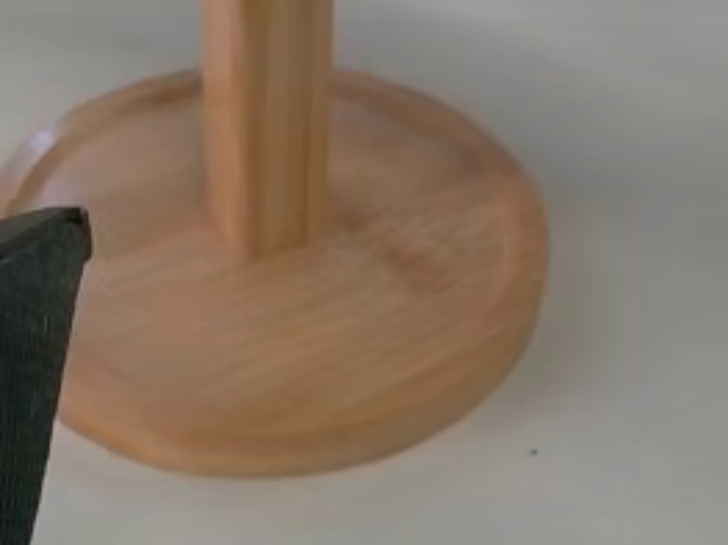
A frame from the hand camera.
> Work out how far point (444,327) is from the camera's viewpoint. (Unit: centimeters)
Roughly 21.3 cm from the viewpoint.
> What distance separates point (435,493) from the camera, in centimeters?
Close to 20.2 cm.
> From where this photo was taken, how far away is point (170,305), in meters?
That's 0.212 m.
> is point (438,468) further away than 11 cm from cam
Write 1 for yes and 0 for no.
1
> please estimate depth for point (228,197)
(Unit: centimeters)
21.5 cm.
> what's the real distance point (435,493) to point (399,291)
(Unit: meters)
I'd say 0.041 m.
